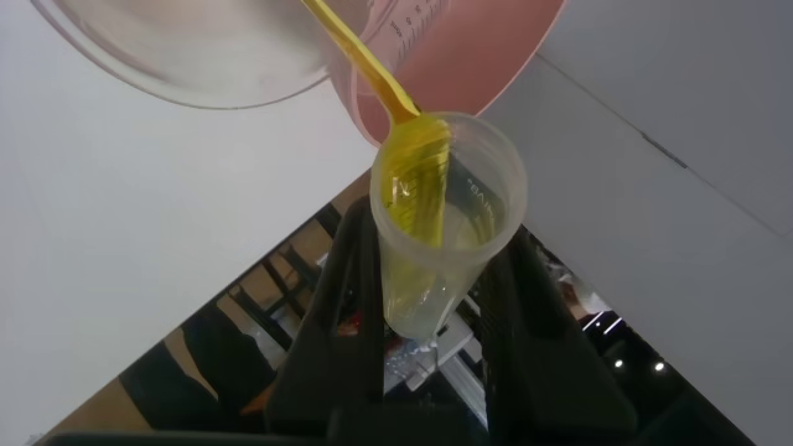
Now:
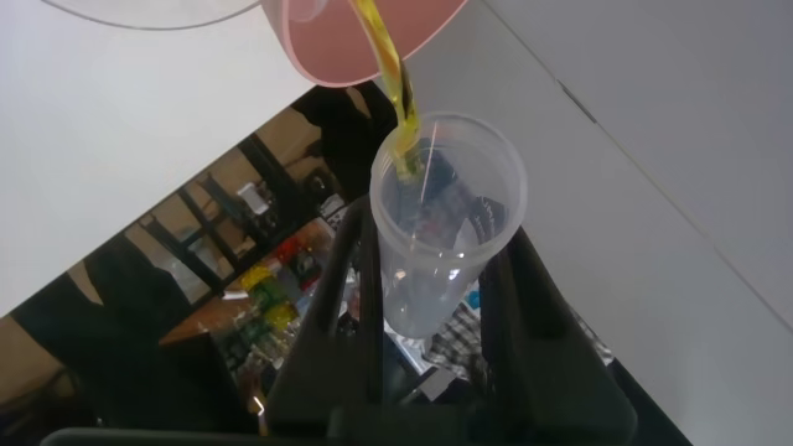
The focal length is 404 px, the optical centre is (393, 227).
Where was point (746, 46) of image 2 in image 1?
out of view
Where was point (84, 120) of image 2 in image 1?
[184, 200]
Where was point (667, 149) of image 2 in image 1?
[783, 189]
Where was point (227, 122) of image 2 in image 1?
[305, 194]
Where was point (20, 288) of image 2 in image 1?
[126, 354]
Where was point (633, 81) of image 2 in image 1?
[726, 119]
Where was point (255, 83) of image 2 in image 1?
[330, 157]
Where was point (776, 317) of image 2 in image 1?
out of view
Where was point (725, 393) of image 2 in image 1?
out of view
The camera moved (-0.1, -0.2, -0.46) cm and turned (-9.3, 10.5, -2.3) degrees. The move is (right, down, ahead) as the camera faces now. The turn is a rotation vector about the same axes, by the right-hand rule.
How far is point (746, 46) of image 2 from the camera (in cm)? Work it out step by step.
In image 1: out of view, so can't triangulate
Depth by eye ≈ 24.3 cm
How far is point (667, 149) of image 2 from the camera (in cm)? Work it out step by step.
In image 1: (783, 189)
Lens distortion: small
Corrected for the turn = (783, 189) rotated by (9.3, -10.5, 2.3) degrees = (669, 144)
Disparity in y = 144 - 149 = -5 px, too small to triangulate
Depth by eye ≈ 32.7 cm
